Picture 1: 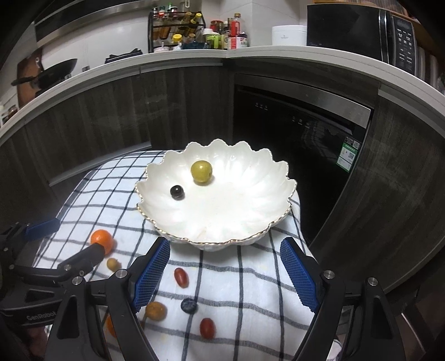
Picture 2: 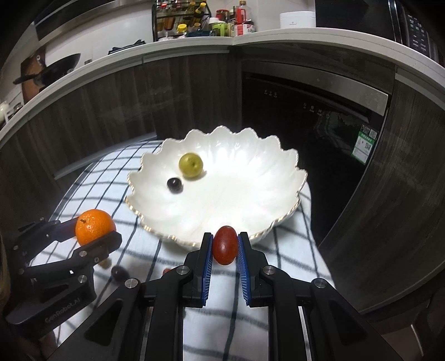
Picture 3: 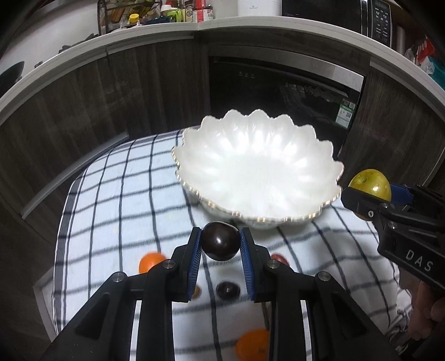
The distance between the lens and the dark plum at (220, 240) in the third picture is 109mm.
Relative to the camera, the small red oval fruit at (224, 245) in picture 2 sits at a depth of 112mm.
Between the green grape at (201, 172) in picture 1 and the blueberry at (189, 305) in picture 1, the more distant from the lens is the green grape.
